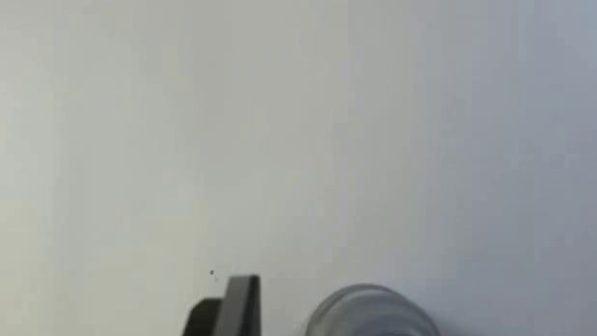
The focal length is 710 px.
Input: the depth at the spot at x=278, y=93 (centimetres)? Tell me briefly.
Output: The distance from the camera to the spot at x=278, y=93 is 27.5 cm.
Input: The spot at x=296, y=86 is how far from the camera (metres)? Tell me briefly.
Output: The range from the camera to the spot at x=296, y=86 is 0.275 m.
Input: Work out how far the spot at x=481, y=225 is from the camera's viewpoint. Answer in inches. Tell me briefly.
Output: Seen from the camera, the spot at x=481, y=225 lies at a depth of 10.4 in.
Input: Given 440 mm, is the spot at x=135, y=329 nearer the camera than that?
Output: yep
